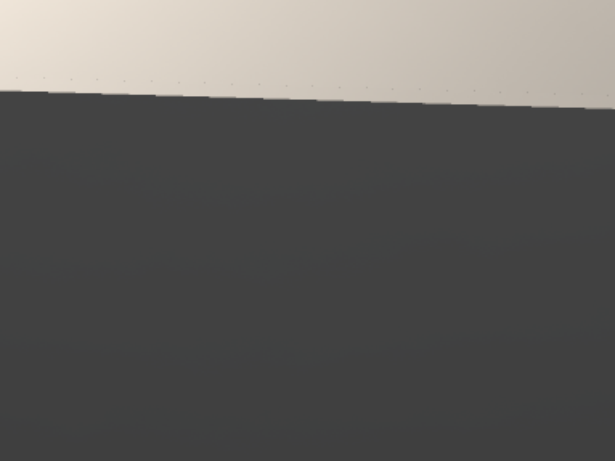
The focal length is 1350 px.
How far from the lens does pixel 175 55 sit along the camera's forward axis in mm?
315

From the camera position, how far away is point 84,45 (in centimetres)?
31.4

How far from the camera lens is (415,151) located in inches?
12.88

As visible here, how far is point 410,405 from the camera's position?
0.434m

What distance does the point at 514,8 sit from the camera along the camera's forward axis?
33.2 centimetres
